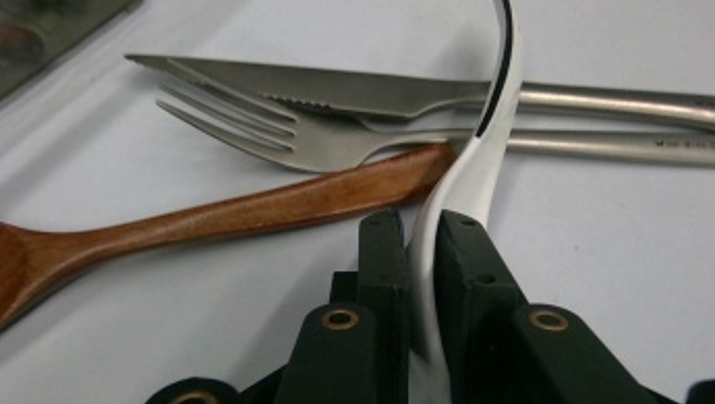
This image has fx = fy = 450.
- From the camera's point of view, is the point at 595,23 or the point at 523,139 farther away?
- The point at 595,23 lies farther out.
- Tell me how far into the scene the white spoon seen at 471,166 sits, measured from the camera.
- About 11.7cm.
- I'm trying to tell which is farther from the camera, the point at 282,226 or the point at 456,373.
- The point at 282,226 is farther.
- For this image, determine the depth of the point at 307,146.
- 14.2cm from the camera.
- Range to the point at 86,94?
- Approximately 15.7cm.
- Tell me if the point at 564,170 is beyond 30cm from the camera.
- no
- If you stretched a string from the white spoon seen at 471,166 straight to the point at 456,373, how long would it be?
- ~5.7cm
